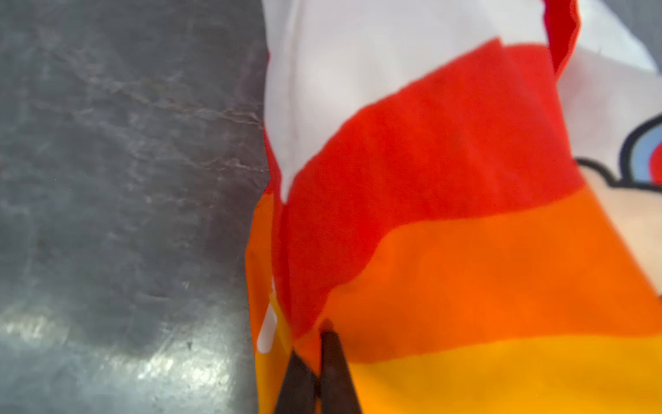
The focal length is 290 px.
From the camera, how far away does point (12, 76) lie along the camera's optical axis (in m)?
0.084

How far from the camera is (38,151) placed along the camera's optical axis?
90mm

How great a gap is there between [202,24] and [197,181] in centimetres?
5.8

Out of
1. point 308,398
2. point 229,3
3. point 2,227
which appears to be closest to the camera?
point 308,398

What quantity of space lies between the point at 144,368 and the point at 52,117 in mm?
92

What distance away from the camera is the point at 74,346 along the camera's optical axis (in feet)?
0.334

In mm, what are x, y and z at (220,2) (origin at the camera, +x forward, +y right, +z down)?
(109, -44, -76)

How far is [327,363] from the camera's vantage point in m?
0.076

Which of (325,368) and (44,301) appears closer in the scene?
(325,368)

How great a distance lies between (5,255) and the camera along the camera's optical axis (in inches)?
3.53

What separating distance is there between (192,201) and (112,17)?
6.7 cm

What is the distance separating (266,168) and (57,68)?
78 millimetres

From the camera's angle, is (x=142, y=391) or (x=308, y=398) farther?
(x=142, y=391)

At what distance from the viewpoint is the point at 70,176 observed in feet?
0.310

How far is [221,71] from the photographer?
0.112 meters

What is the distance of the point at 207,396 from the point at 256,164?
9.4 centimetres

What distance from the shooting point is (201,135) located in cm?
11.2

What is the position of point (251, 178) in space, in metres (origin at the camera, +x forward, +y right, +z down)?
(0.123, -0.034, -0.012)

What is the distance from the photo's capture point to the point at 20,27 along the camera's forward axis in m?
0.083

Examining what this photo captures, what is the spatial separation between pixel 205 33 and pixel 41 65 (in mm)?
54

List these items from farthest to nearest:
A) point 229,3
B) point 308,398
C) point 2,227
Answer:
point 229,3 > point 2,227 > point 308,398

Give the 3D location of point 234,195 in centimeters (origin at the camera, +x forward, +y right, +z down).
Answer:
(12.1, -4.1, -0.5)
